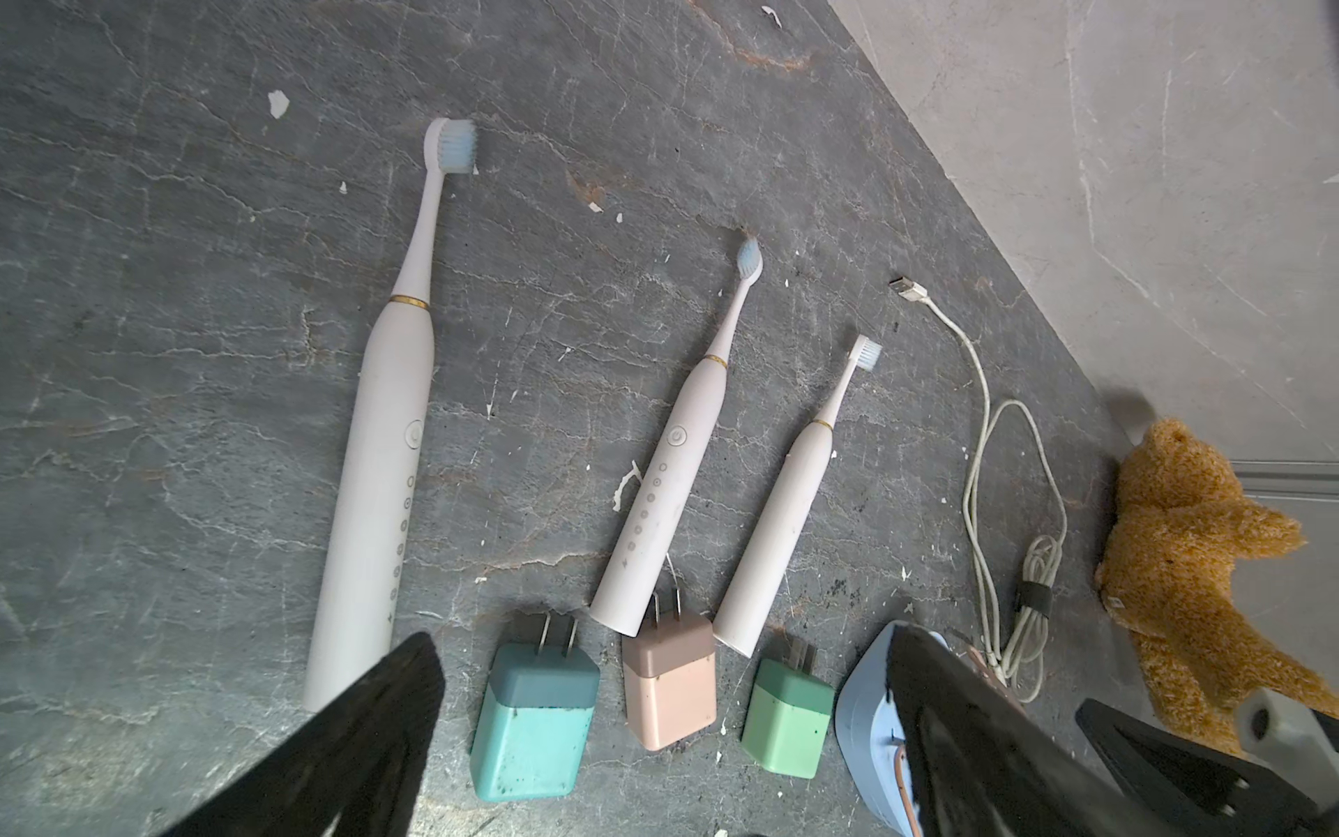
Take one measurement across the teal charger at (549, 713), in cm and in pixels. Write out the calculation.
True size ≈ 4.4 cm
Edge pixels: (484, 698), (589, 723)
Apparent size = sqrt((589 - 484)^2 + (723 - 698)^2) = 108 px
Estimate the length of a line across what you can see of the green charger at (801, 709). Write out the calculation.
True size ≈ 4.5 cm
Edge pixels: (750, 698), (831, 716)
Apparent size = sqrt((831 - 750)^2 + (716 - 698)^2) = 83 px
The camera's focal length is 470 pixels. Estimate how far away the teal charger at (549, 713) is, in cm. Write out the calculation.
Depth = focal length * true size / apparent size = 470 * 4.4 / 108 = 19.1 cm
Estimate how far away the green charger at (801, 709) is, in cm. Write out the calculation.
Depth = focal length * true size / apparent size = 470 * 4.5 / 83 = 25.5 cm
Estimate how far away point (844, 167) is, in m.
0.358
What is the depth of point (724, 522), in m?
0.272
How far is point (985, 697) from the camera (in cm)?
7.4
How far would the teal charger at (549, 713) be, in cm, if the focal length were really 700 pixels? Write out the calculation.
Depth = focal length * true size / apparent size = 700 * 4.4 / 108 = 28.5 cm
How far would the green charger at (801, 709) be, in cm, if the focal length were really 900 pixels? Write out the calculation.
Depth = focal length * true size / apparent size = 900 * 4.5 / 83 = 48.8 cm
